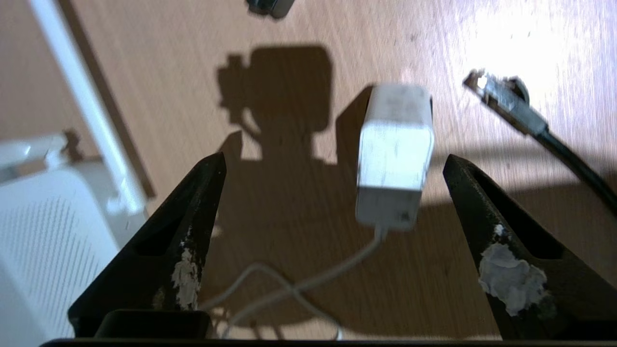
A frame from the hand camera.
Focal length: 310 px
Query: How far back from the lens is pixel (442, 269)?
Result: 7.9 in
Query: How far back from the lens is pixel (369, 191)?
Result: 5.5 in
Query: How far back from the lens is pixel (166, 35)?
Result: 8.1 in
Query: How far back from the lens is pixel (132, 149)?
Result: 9.5 in
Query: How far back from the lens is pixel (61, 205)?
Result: 9.0 in
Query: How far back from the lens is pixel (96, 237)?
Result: 9.1 in
